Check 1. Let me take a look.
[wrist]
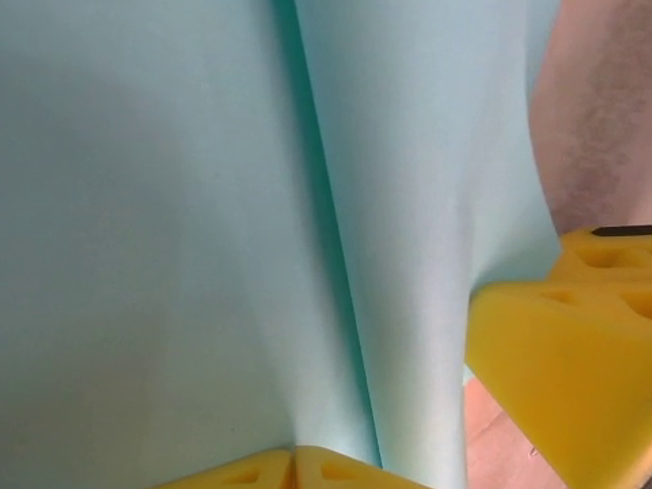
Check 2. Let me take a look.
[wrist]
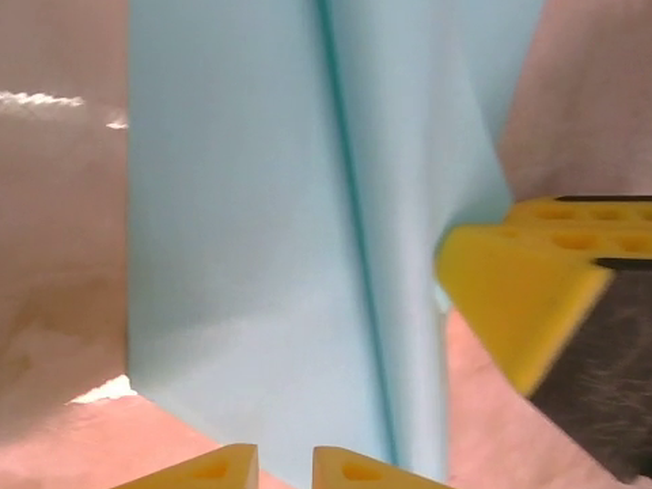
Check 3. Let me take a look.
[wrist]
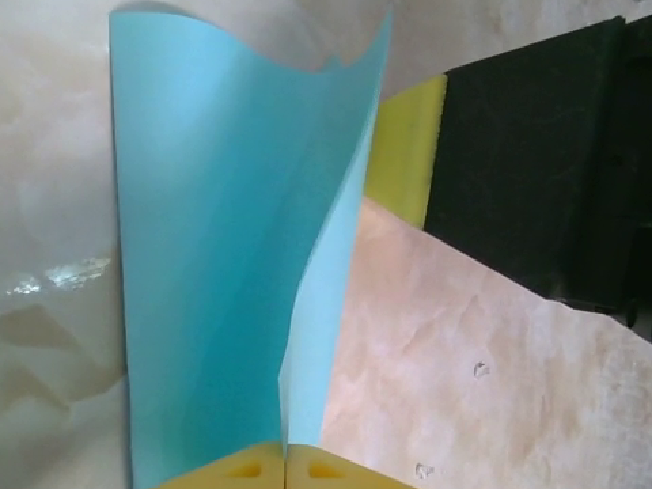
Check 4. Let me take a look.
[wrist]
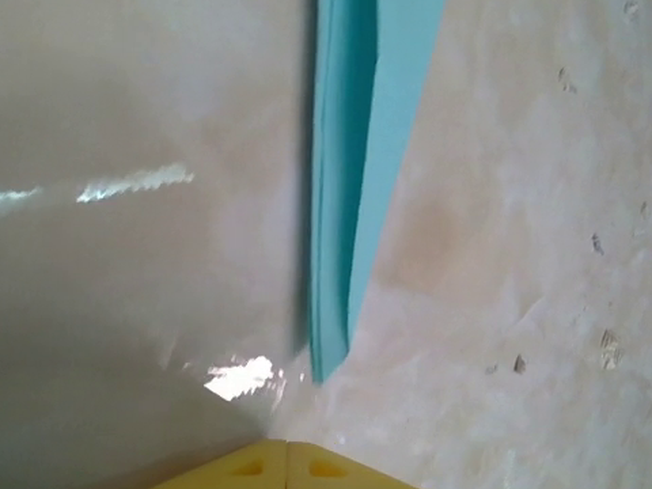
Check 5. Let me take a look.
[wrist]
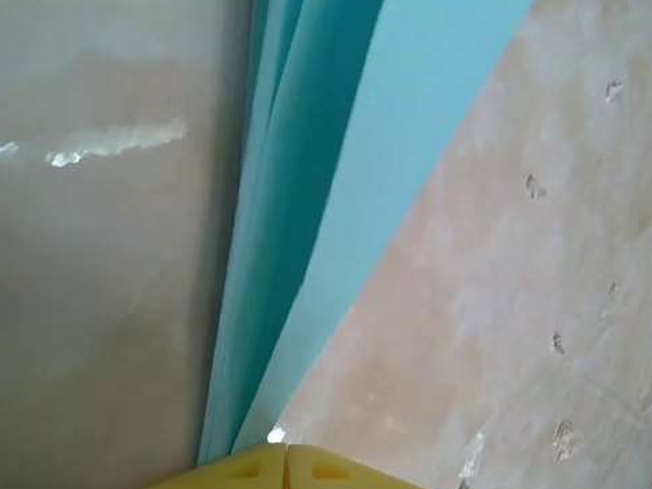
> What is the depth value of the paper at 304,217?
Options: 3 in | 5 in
3 in
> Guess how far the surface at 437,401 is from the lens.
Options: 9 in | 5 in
5 in
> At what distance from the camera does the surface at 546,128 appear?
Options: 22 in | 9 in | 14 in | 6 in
6 in
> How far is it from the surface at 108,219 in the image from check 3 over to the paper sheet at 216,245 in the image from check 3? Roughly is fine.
1 in
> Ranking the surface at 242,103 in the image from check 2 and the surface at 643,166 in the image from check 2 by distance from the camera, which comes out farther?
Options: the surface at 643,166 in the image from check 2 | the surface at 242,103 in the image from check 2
the surface at 643,166 in the image from check 2
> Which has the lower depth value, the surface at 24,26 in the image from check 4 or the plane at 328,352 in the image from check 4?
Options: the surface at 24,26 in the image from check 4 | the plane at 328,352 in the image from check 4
the surface at 24,26 in the image from check 4
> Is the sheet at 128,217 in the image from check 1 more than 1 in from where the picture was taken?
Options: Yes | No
Yes
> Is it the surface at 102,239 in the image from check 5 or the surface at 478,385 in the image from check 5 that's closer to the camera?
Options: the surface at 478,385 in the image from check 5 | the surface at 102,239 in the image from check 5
the surface at 102,239 in the image from check 5
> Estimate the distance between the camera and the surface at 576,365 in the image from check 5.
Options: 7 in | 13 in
7 in
